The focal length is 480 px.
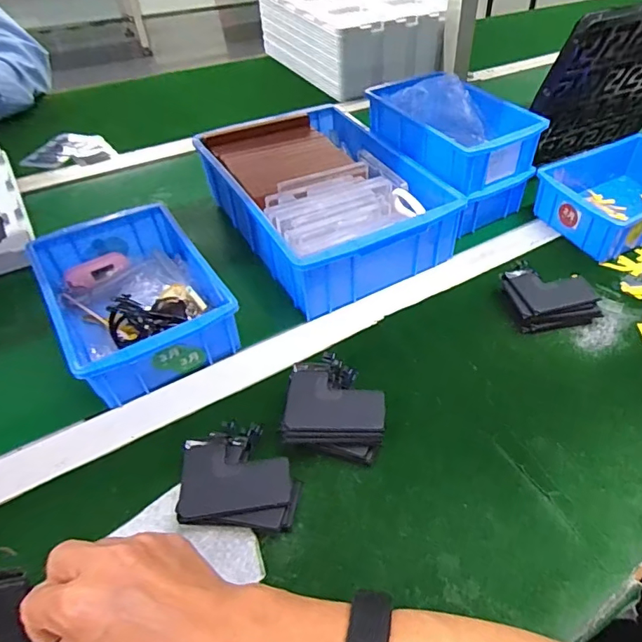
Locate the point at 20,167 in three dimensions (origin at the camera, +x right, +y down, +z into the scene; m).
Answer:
(-0.400, -0.209, 0.725)

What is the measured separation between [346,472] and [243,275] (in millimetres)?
345

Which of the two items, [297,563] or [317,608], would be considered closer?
[317,608]

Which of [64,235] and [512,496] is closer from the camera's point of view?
[512,496]

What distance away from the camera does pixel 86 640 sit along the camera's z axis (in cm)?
25.4

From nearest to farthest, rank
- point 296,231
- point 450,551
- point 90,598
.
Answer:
point 90,598, point 450,551, point 296,231

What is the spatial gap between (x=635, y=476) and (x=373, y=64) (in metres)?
0.776

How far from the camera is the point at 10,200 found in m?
0.642

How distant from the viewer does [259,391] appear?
1.477 ft

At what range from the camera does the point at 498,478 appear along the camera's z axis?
14.32 inches

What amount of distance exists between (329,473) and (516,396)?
0.576 ft

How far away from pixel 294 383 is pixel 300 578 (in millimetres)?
142

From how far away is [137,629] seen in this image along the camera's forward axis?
0.254 m

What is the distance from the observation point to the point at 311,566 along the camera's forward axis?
33.9 cm

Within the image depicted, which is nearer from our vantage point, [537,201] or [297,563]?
[297,563]

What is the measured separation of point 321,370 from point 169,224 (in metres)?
0.261

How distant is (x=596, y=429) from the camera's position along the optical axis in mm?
384

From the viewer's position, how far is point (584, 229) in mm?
530

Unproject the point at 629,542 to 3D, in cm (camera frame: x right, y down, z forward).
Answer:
(22.1, 15.9, 31.9)

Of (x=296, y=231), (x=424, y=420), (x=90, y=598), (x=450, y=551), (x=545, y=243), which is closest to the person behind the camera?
(x=90, y=598)

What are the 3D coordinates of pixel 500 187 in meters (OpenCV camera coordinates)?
(0.216, -0.160, 0.554)

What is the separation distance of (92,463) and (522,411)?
0.350 m

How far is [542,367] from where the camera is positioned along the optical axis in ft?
1.410
